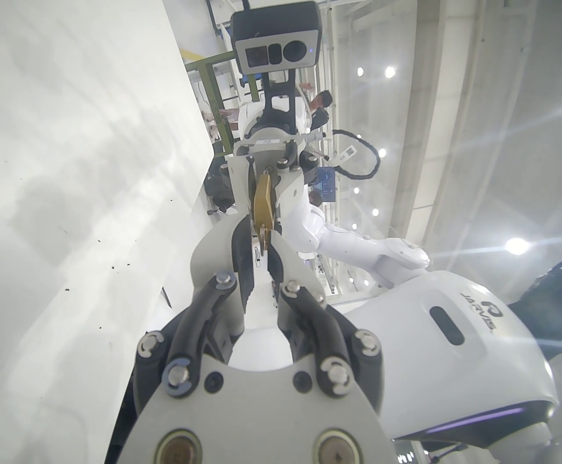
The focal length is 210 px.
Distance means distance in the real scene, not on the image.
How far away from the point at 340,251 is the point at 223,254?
1.665ft

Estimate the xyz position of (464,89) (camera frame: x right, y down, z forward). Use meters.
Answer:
(2.869, -2.080, 2.749)

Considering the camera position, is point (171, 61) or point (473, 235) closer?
point (171, 61)

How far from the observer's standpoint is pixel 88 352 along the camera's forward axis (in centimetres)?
15.7

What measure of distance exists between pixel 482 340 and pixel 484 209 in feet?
13.58

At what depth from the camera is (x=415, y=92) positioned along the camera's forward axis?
3368 mm

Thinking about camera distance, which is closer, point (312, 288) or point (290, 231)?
point (312, 288)

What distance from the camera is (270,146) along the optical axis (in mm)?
191

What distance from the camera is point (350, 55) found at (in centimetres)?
404.7

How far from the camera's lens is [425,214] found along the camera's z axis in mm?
4216

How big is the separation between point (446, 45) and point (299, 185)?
4194mm

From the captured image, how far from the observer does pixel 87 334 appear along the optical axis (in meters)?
0.16

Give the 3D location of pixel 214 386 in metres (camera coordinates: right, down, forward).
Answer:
(-0.015, 0.045, 0.060)

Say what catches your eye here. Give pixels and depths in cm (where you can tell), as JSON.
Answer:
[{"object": "small key", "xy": [262, 234]}, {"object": "padlock", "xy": [264, 203], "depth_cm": 13.5}]

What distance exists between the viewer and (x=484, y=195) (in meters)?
2.96

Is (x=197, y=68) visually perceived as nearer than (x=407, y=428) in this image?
No

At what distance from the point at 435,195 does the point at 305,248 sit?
15.104ft

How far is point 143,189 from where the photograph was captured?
0.890 feet
